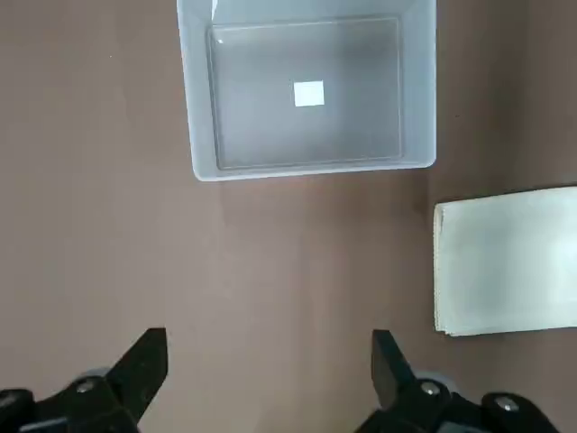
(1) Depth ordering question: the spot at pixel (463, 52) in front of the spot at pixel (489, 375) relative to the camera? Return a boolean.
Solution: True
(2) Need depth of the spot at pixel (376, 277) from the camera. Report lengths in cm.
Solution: 58.7 cm
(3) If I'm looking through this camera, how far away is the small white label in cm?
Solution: 54.2 cm
